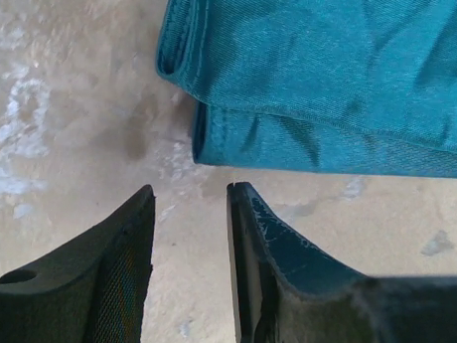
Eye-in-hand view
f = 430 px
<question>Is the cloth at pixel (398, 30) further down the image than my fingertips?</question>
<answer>no</answer>
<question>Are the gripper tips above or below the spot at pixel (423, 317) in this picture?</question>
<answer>above</answer>
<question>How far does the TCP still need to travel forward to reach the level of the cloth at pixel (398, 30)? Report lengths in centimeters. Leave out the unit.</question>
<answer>5.0</answer>
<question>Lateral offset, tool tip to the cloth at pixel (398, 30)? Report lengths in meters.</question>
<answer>right 0.074</answer>
